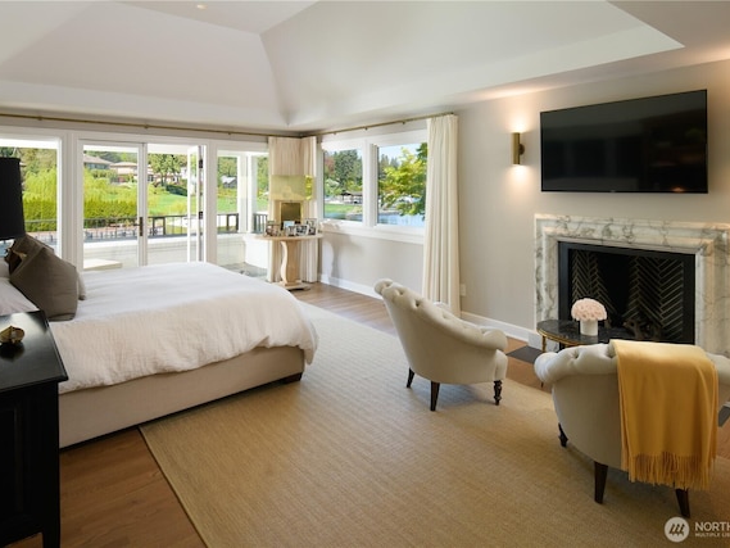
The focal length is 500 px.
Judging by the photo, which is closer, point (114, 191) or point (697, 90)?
point (697, 90)

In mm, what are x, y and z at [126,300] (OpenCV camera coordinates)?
(-1606, 181, 3363)

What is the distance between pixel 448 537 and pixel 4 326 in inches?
88.6

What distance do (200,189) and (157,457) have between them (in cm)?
505

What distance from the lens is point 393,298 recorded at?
329cm

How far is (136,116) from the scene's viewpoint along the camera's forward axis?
607 centimetres

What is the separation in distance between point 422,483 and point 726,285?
2625 millimetres

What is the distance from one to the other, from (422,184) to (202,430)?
416cm

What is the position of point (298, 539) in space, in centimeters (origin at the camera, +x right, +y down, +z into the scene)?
(-29, 114, 213)

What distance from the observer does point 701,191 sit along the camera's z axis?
3.53 m

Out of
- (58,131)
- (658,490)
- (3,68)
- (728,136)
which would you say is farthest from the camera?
(58,131)

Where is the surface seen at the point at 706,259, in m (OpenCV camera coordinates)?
(2.46, -0.10, 3.55)

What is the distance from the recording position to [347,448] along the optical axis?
2.89 metres

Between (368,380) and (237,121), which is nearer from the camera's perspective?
(368,380)

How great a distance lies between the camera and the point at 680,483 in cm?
217

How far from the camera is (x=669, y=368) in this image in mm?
2095

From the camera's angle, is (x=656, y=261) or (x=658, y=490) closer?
(x=658, y=490)

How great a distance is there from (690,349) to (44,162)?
6.69 meters

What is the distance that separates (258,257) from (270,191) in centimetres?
111

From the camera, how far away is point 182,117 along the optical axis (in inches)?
250

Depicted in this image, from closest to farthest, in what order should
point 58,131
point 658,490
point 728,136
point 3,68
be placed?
point 658,490 → point 728,136 → point 3,68 → point 58,131

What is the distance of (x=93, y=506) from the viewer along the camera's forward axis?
239 centimetres

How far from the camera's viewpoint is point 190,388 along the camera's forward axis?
10.8 ft
